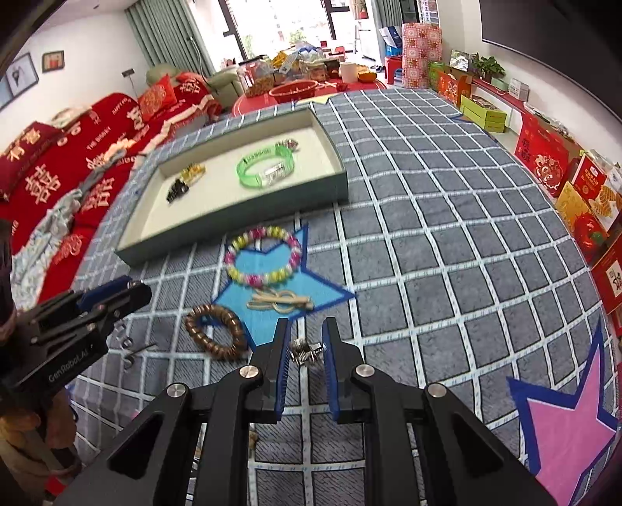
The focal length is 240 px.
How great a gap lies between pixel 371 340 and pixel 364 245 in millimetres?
81

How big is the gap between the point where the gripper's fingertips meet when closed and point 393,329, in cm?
6.6

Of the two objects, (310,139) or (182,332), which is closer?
(182,332)

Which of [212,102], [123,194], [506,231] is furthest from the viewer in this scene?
[212,102]

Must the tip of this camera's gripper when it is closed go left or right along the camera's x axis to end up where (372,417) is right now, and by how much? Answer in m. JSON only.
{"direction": "right", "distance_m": 0.017}

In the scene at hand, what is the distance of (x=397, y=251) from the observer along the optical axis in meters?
0.187

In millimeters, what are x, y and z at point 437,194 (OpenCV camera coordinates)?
(137, -74, 212)

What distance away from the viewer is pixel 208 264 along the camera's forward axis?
0.736ft

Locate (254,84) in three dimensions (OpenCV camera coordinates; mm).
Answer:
(-241, -882, 901)

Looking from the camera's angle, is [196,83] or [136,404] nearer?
[136,404]

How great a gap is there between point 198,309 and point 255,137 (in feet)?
0.957

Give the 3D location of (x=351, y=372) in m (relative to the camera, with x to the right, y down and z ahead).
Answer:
(0.016, 0.036, 0.075)

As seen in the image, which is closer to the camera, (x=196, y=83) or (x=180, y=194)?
(x=180, y=194)

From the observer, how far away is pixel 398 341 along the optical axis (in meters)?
0.149

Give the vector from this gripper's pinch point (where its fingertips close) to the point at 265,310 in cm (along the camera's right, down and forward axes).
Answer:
(-3.2, -0.1, 5.5)

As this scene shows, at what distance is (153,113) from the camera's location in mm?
1476

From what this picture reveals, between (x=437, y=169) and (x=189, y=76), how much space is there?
2889mm

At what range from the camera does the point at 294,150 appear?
0.301m

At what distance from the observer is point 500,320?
133 mm

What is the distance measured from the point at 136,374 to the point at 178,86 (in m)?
2.384

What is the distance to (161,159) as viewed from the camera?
1.488ft

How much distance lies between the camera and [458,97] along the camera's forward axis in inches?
51.91

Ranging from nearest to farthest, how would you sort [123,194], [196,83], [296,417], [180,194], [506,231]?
[296,417]
[506,231]
[180,194]
[123,194]
[196,83]

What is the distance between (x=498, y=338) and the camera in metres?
0.127

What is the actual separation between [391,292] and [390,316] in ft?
0.064

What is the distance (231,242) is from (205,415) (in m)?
0.193

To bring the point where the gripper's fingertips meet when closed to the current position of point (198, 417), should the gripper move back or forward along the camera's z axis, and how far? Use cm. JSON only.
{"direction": "back", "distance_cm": 7.0}
